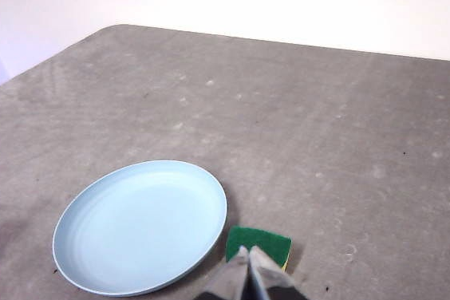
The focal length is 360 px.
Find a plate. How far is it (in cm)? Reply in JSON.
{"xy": [140, 226], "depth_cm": 43.1}
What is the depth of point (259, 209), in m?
0.441
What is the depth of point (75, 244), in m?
0.414
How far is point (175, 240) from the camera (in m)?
0.413
